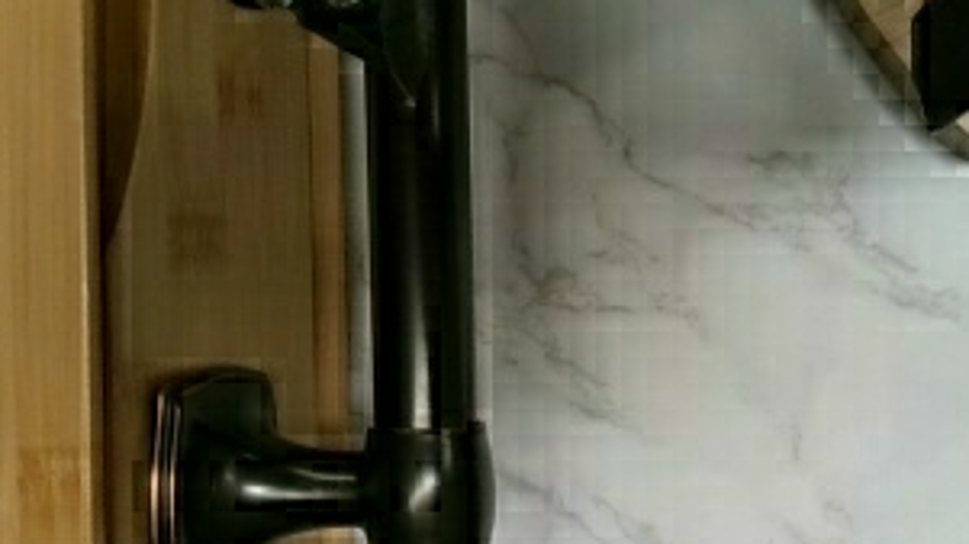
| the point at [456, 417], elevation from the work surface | 91 millimetres |
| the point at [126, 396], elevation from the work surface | 119 millimetres |
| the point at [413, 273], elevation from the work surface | 92 millimetres |
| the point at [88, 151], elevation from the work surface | 133 millimetres |
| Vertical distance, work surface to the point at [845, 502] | 0 millimetres |
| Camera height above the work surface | 284 millimetres |
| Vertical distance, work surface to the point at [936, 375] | 0 millimetres |
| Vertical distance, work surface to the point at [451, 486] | 93 millimetres |
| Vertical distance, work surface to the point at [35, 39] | 134 millimetres |
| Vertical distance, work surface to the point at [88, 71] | 133 millimetres |
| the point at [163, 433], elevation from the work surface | 111 millimetres |
